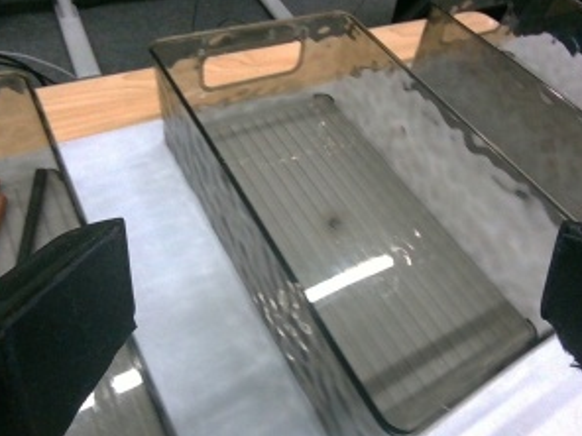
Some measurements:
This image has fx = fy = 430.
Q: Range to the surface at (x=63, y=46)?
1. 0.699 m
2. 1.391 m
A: 2
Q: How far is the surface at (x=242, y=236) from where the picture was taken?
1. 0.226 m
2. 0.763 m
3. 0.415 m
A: 1
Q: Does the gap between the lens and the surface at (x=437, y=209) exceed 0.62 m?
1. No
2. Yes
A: 1
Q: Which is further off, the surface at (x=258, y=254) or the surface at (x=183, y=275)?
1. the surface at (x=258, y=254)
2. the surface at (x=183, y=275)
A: 2
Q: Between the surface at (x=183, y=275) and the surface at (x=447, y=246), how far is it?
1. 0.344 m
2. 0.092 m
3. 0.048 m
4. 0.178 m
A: 4
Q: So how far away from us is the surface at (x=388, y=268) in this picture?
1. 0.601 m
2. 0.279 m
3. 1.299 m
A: 2
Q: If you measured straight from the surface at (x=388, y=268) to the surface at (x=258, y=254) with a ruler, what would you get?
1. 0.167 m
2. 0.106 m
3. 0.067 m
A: 2
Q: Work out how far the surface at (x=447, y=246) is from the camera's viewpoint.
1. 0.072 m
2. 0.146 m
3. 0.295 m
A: 3
